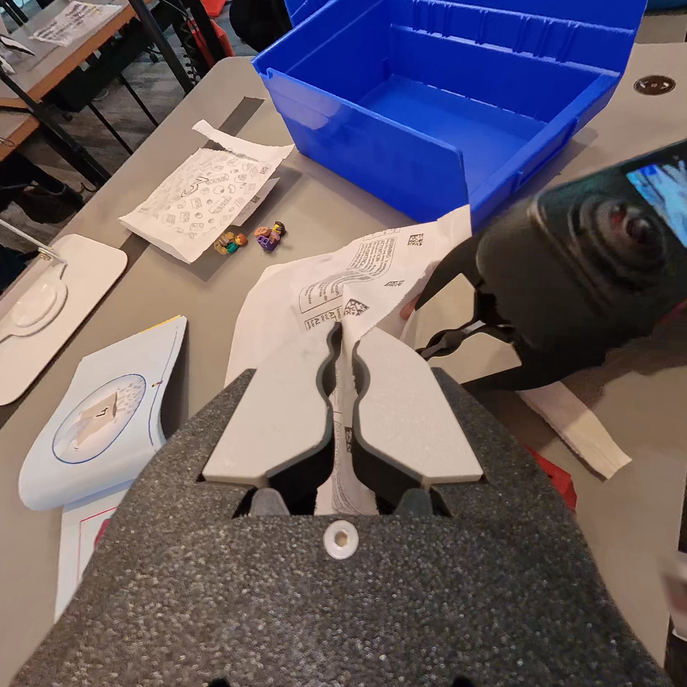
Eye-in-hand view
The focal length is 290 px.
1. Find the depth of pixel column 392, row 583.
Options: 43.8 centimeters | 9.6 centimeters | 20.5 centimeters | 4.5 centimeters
4.5 centimeters
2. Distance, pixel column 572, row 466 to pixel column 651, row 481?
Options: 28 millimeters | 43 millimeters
43 millimeters
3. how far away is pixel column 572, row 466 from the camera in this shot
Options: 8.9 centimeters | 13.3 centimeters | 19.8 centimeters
19.8 centimeters
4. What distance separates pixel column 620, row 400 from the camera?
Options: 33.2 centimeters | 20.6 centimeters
20.6 centimeters
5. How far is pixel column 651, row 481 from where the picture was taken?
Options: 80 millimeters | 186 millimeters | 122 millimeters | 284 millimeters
186 millimeters
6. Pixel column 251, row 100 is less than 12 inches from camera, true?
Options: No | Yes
No
